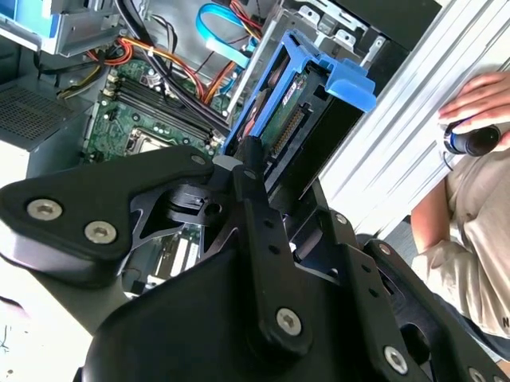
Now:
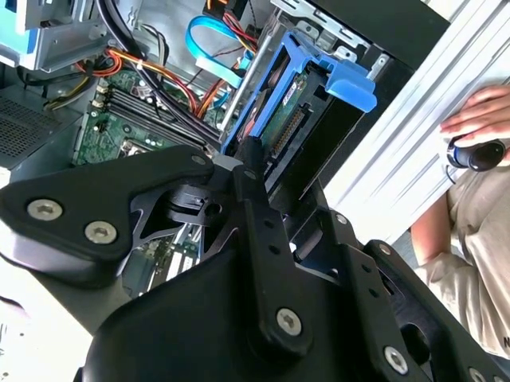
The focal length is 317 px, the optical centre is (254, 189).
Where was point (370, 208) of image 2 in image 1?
[370, 195]
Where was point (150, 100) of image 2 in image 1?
[158, 89]
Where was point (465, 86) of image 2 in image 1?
[461, 73]
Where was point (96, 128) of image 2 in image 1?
[106, 116]
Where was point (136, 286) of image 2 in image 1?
[144, 269]
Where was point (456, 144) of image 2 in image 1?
[453, 131]
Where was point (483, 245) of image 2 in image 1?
[481, 231]
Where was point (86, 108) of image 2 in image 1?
[97, 97]
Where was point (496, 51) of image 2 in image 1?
[490, 39]
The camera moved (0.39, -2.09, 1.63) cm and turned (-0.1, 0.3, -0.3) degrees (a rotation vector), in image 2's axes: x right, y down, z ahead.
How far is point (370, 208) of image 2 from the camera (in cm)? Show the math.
Match in image 1: (370, 195)
Lens distortion: small
Without the rotation = (370, 195) rotated by (0.1, -0.3, 0.3) degrees = (368, 195)
Shift in y = 195 - 208 = -13 px
Pixels from centre = 195 - 189 = 6 px
Depth = (focal length * move down - pixels from centre * move ahead) / shift = (317 * (-2.09) - 6 * 1.63) / (-13) = (-662.53 - 9.78) / (-13) = -672.31 / (-13) = 51.7 cm
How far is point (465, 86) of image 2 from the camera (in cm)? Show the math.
Match in image 1: (461, 73)
Lens distortion: small
Without the rotation = (461, 73) rotated by (0.1, -0.3, 0.3) degrees = (459, 74)
Shift in y = 74 - 86 = -12 px
Pixels from centre = 74 - 189 = -115 px
Depth = (focal length * move down - pixels from centre * move ahead) / shift = (317 * (-2.09) - (-115) * 1.63) / (-12) = (-662.53 - (-187.45)) / (-12) = -475.08 / (-12) = 39.6 cm
